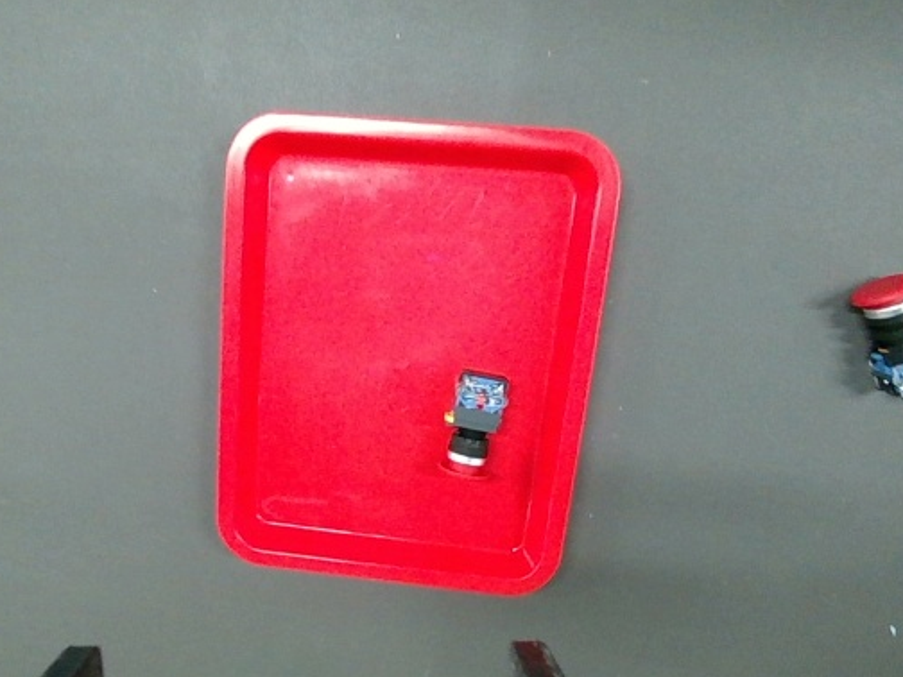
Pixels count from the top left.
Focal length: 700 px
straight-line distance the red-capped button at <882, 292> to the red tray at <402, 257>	32.0 cm
